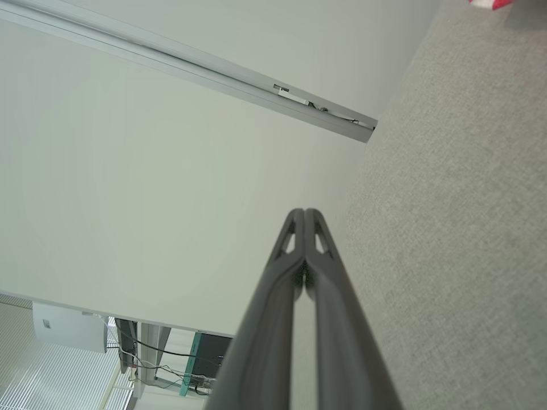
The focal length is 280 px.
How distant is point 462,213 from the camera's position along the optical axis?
0.166 m

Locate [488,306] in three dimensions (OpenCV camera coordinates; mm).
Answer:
(116, 55, 135)

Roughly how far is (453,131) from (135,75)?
67.1 cm

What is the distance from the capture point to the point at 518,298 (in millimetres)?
121

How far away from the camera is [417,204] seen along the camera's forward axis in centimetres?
21.5

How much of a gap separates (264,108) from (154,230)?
519mm

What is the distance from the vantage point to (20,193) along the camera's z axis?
0.856 m

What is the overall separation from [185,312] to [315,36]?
1058mm

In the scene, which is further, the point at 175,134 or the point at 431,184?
the point at 175,134

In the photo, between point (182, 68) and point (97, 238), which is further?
point (97, 238)

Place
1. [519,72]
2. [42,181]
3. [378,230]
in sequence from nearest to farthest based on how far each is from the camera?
[519,72] → [378,230] → [42,181]

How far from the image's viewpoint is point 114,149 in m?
0.754

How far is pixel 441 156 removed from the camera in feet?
0.661

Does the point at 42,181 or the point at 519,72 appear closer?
the point at 519,72

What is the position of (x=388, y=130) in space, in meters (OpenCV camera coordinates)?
(0.137, -0.090, 0.316)

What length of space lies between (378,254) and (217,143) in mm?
561

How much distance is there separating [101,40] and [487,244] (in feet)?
2.482

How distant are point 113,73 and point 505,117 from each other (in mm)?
738

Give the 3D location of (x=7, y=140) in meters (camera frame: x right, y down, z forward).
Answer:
(-0.677, -0.165, 0.758)

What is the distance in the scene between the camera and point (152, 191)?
81.8cm

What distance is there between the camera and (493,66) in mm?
173

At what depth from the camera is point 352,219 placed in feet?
1.097

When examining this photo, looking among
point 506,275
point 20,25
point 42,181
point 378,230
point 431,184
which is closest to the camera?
point 506,275
